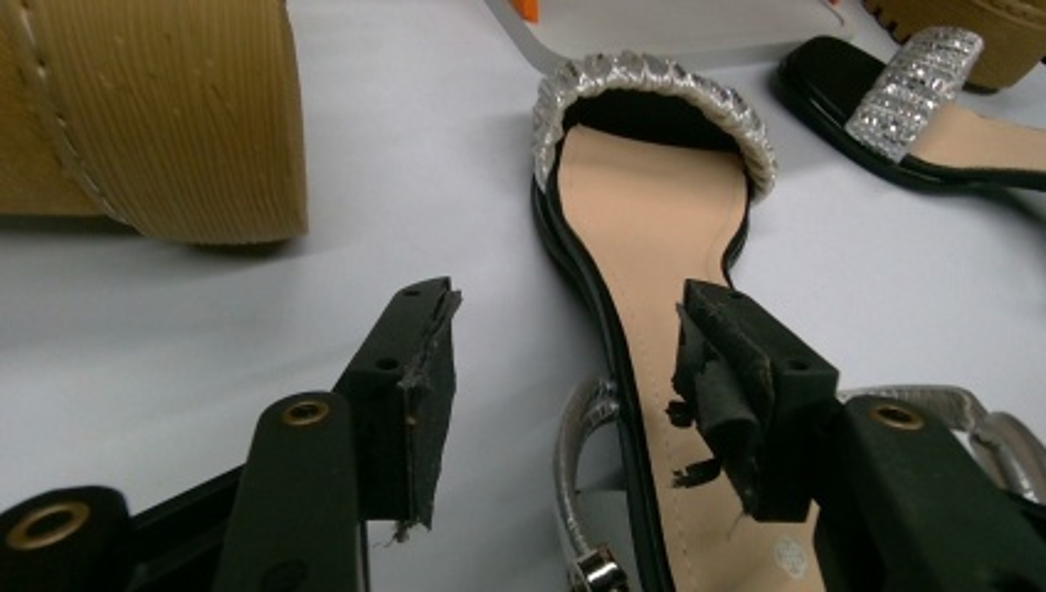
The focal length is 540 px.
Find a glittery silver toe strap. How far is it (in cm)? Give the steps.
Position in the image: (921, 80)
Opposite edges: (889, 67), (941, 105)
Apparent size = sqrt((941 - 889)^2 + (105 - 67)^2) = 64 px
True size: about 3.0 cm
Distance = focal length * true size / apparent size = 540 * 3.0 / 64 = 25.3 cm
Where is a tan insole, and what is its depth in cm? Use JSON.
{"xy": [652, 198], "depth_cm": 19.5}
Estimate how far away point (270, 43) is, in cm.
10.3
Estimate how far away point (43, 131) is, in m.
0.104
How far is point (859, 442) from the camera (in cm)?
6.4
